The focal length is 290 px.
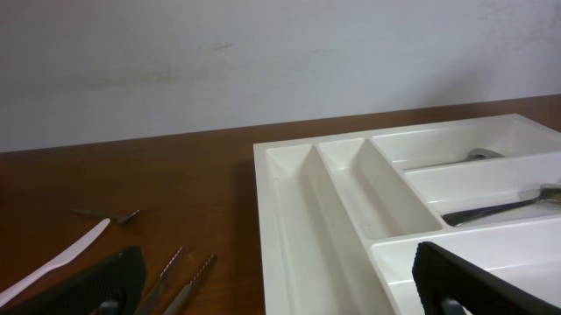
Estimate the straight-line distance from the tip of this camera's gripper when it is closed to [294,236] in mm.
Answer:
248

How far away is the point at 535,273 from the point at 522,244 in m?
0.031

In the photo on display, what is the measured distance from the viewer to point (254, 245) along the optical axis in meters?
0.327

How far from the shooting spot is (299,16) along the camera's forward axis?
53.5 centimetres

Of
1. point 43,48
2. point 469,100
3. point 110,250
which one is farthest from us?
point 469,100

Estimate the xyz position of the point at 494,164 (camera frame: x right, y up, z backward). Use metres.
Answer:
(0.273, -0.008, -0.360)

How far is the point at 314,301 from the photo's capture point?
0.863 feet

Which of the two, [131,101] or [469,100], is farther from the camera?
[469,100]

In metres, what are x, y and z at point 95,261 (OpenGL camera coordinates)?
(-0.211, -0.117, -0.320)

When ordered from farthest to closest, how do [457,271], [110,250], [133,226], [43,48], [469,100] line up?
[469,100]
[43,48]
[133,226]
[110,250]
[457,271]

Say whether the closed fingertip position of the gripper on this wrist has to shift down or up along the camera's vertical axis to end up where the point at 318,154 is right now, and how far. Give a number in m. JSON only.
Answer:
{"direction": "up", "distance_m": 0.040}

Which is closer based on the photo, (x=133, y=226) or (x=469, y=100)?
(x=133, y=226)

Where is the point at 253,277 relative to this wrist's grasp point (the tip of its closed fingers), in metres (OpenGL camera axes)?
(-0.027, -0.088, -0.193)

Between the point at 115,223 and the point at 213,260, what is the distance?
162mm

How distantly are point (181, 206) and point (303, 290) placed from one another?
21.3 centimetres

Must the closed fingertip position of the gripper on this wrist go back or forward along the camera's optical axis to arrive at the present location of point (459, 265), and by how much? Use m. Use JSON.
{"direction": "back", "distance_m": 0.021}

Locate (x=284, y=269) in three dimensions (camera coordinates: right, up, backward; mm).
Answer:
(2, -94, -242)

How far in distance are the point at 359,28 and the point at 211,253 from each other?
0.491 m

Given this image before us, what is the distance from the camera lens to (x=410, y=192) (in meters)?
0.319

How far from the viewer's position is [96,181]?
47.1 centimetres

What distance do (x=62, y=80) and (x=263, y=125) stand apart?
0.397 metres

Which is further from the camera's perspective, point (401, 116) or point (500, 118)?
point (401, 116)

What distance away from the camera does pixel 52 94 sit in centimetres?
54.9

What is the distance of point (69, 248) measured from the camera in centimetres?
33.7

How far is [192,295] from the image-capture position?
0.275m

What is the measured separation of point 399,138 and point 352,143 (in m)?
0.075

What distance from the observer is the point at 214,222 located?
36.4cm
